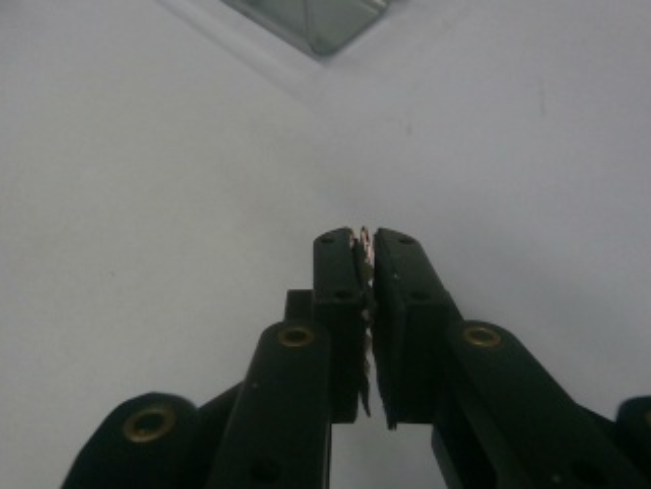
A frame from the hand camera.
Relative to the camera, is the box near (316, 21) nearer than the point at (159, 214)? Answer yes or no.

No.

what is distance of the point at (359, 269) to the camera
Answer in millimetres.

I'd estimate 90 mm.

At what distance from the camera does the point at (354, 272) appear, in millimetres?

Roughly 87 mm.

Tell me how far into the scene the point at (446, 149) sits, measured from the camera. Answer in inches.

It's about 7.5 in away.

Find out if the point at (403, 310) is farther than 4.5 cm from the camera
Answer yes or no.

Yes.

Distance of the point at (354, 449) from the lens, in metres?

Looks like 0.140 m.

